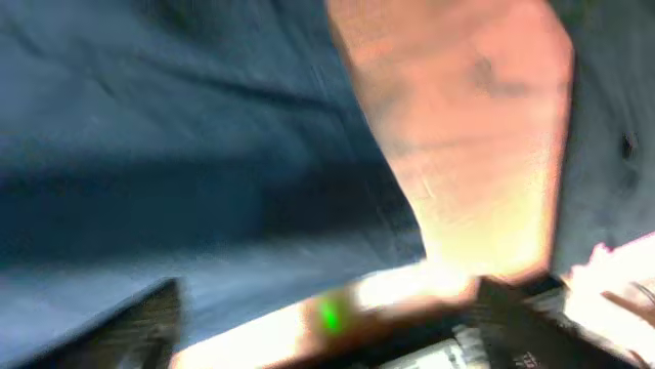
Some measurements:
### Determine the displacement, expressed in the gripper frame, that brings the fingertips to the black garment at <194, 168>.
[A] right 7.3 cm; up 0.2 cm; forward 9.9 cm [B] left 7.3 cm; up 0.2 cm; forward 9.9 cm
B

